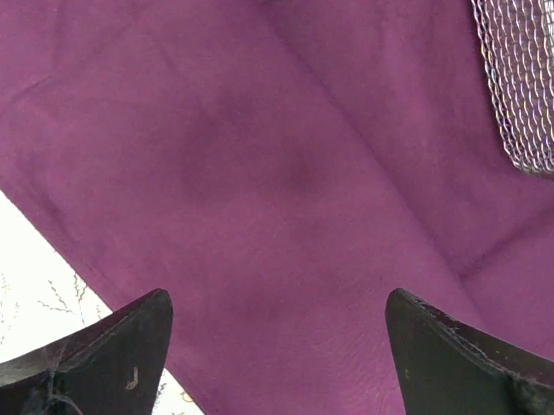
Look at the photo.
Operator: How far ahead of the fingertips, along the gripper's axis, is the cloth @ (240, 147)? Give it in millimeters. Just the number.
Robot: 103
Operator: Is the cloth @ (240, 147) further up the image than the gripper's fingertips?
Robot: yes
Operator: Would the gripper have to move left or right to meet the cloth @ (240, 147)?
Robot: left
